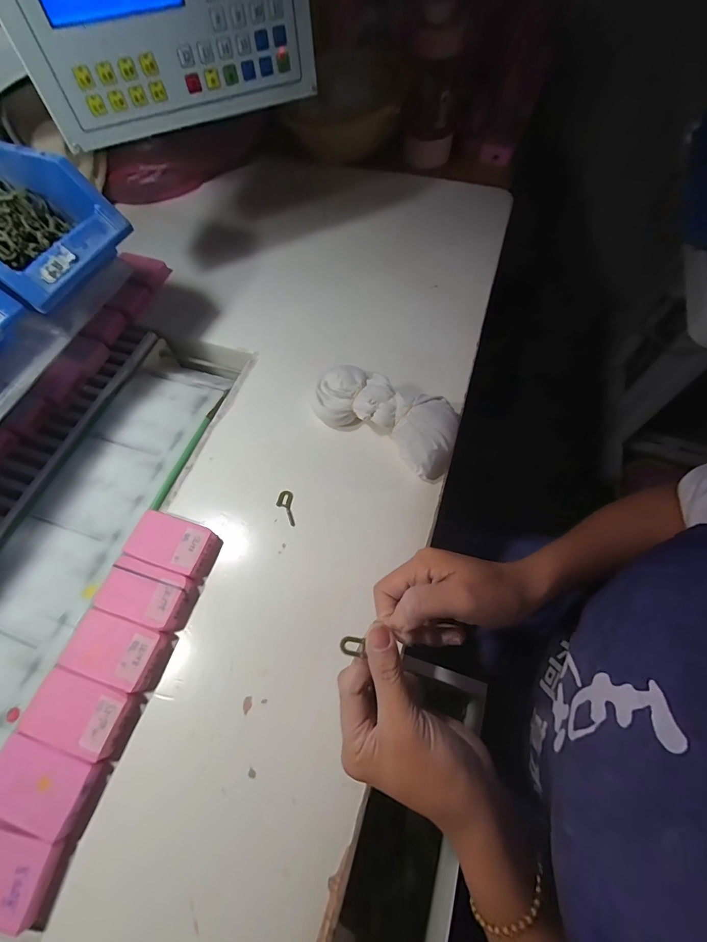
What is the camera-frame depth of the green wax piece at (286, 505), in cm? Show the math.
Edges: (288, 490), (291, 526)
Actual size parallel to the image plane: about 3.5 cm
Size in the image = sqrt((291 - 288)^2 + (526 - 490)^2) = 36 px
Focal length: about 380 px
Distance = focal length * actual size / size in the image = 380 * 3.5 / 36 = 36.9 cm
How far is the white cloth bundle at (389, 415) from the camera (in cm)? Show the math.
Edges: (322, 377), (453, 451)
Actual size parallel to the image plane: about 15.7 cm
Size in the image = sqrt((453 - 322)^2 + (451 - 377)^2) = 150 px
Distance = focal length * actual size / size in the image = 380 * 15.7 / 150 = 39.8 cm
